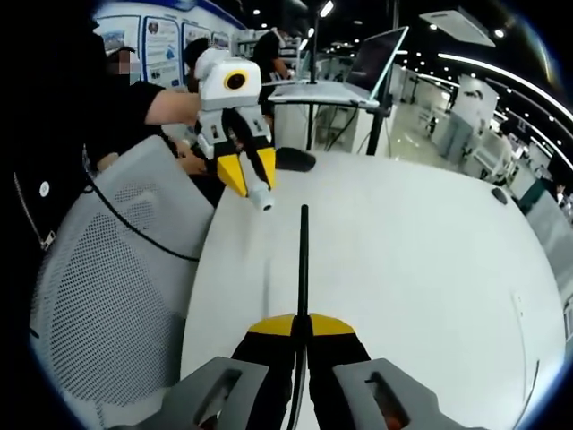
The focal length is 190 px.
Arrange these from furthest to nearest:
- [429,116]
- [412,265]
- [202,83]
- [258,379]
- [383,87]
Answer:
[429,116] → [383,87] → [412,265] → [202,83] → [258,379]

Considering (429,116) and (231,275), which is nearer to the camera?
(231,275)

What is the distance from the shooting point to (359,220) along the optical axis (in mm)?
295

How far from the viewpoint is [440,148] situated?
2313 mm

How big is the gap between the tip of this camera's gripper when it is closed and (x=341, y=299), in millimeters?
99

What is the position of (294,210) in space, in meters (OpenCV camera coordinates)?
(0.002, -0.020, 0.308)

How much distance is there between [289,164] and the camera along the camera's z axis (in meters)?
0.39

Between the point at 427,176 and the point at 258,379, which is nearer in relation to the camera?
the point at 258,379

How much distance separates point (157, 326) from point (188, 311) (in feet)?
0.16

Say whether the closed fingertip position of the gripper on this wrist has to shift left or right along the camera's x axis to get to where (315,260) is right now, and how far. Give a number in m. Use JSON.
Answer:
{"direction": "right", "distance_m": 0.025}

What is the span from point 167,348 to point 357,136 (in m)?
1.86

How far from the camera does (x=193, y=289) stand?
20.3 centimetres

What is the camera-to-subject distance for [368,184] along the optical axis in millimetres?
371

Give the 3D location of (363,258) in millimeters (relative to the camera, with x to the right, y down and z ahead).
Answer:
(96, 49, 244)

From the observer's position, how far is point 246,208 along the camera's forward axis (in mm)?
307

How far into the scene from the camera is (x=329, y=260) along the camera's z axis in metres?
0.24

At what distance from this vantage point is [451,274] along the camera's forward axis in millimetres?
217

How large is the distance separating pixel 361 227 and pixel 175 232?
27.6 cm

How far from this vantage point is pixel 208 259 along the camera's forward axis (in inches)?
9.30

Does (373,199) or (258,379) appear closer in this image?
(258,379)

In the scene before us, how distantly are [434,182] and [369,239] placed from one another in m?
0.34

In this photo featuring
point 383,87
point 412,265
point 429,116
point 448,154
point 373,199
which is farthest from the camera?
point 429,116

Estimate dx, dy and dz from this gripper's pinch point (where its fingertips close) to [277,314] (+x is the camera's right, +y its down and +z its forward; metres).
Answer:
(-0.021, 0.040, 0.066)

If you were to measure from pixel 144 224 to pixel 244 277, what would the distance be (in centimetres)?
14.3

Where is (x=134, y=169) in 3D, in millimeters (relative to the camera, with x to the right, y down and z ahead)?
(-199, -66, 170)

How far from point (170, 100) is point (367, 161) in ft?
1.53

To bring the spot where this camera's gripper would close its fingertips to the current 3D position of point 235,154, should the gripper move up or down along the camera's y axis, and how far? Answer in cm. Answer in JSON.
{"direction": "up", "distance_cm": 13.4}
